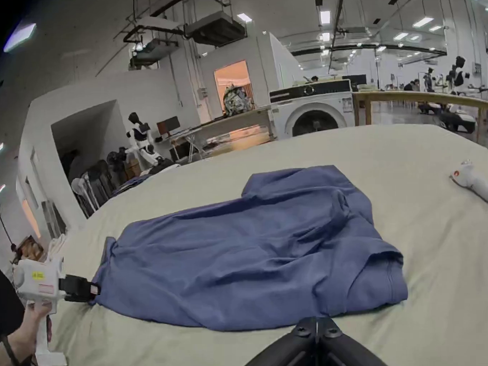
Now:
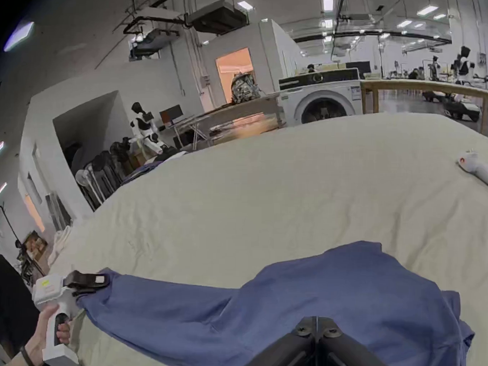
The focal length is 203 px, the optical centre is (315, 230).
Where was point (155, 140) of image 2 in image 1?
[151, 151]
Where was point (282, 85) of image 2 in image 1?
[272, 98]
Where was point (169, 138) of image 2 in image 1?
[165, 149]
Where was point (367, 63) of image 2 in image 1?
[364, 76]
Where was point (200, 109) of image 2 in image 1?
[197, 121]
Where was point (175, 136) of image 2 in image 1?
[172, 147]
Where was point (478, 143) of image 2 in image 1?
[475, 153]
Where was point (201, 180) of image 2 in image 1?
[181, 197]
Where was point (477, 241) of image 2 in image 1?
[474, 274]
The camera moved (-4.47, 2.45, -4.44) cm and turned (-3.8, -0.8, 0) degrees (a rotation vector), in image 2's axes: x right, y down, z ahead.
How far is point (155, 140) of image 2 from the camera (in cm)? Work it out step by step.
In image 1: (151, 151)
Lens distortion: too large to triangulate
Estimated depth ~ 287.4 cm
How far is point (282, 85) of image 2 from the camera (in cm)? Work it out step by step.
In image 1: (272, 98)
Lens distortion: too large to triangulate
Estimated depth ~ 123.6 cm
